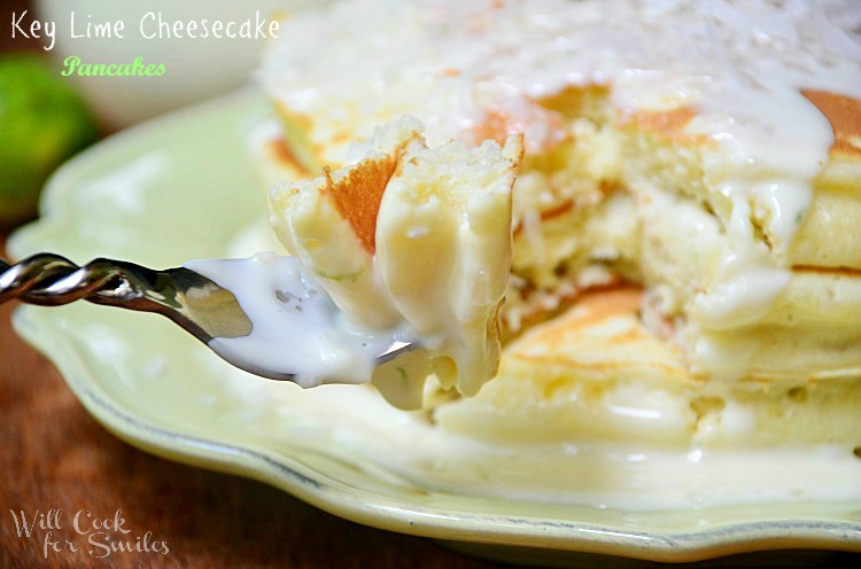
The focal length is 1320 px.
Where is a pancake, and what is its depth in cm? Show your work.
Position in the image: (412, 250)
Opposite edges: (369, 140), (467, 395)
Size in the image = sqrt((467 - 369)^2 + (395 - 140)^2) = 273 px
Actual size ≈ 4.0 cm
Depth = focal length * actual size / size in the image = 1320 * 4.0 / 273 = 19.3 cm
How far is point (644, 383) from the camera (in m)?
0.23
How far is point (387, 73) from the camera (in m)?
0.27
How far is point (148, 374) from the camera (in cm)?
24.2
